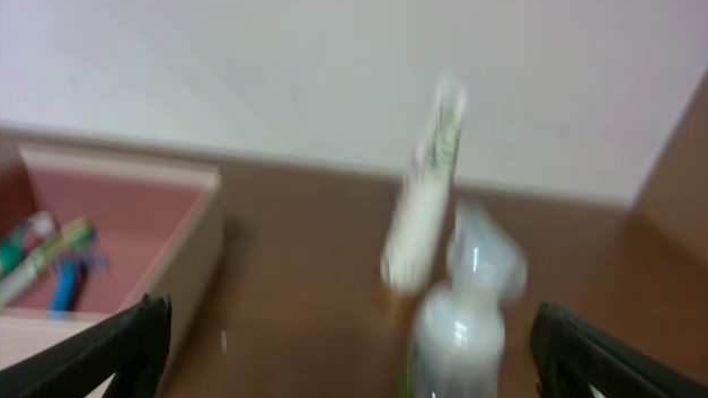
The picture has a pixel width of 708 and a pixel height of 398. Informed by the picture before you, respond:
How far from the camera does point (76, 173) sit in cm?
33.7

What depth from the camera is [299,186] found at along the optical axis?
0.551 m

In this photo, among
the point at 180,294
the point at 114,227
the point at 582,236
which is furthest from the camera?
the point at 582,236

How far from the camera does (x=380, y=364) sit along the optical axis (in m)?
0.298

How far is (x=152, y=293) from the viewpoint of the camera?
0.752 ft

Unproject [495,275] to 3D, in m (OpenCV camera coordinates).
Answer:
(0.060, 0.033, 0.156)

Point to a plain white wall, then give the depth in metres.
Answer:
(274, 62), 0.541 metres

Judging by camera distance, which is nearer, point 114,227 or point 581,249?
point 114,227

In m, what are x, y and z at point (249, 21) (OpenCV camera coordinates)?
(-0.148, -0.252, 0.513)

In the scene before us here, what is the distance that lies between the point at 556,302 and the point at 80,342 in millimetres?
437

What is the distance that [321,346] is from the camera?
12.03 inches

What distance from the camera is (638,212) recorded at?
2.125 feet

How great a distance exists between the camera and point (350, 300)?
0.357 m

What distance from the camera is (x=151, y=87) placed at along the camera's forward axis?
556mm

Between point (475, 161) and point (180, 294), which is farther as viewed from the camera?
point (475, 161)

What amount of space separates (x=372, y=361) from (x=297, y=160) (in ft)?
1.295

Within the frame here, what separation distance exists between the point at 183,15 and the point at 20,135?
0.339m

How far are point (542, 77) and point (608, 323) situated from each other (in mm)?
364
